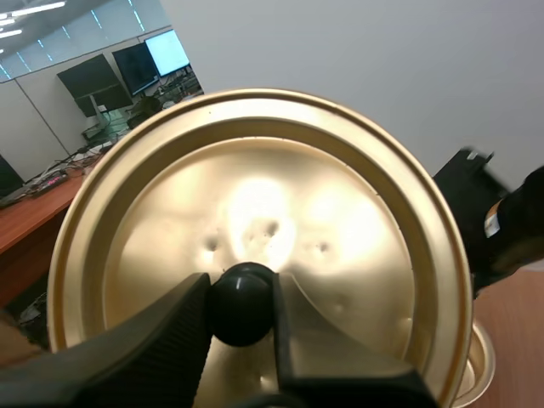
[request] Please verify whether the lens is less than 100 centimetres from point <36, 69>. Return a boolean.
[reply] False
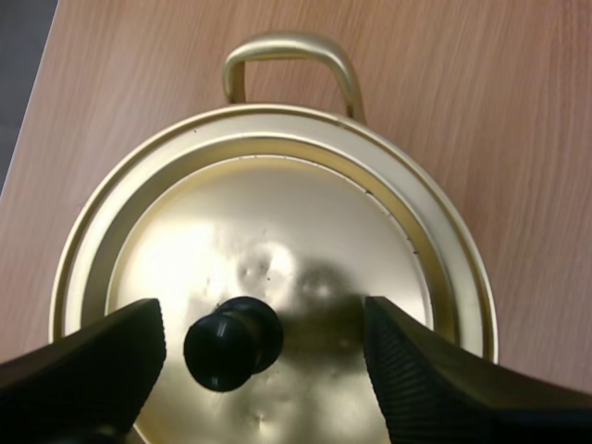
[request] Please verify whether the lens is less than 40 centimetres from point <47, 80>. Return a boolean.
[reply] True
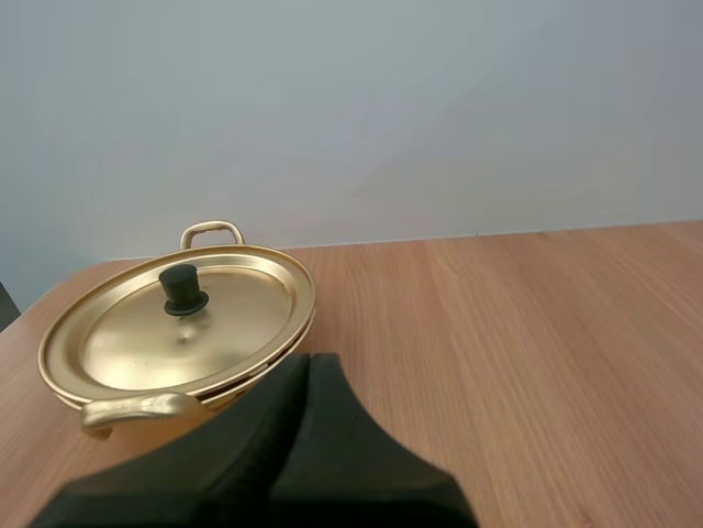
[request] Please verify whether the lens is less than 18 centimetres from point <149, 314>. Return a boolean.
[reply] False
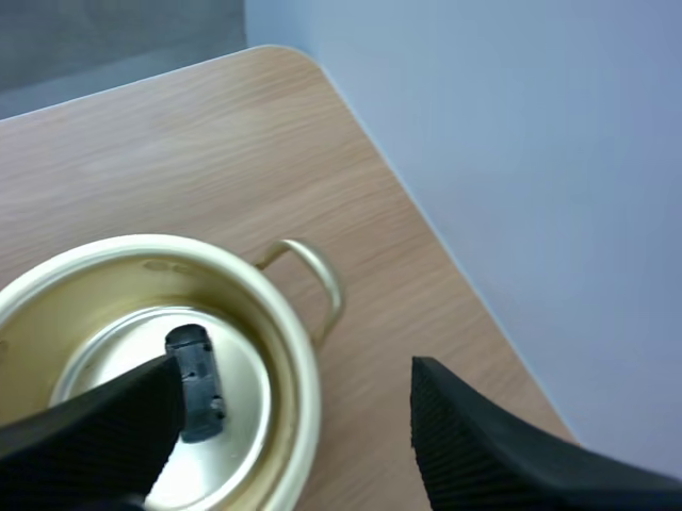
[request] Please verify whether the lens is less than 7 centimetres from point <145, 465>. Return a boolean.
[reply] False
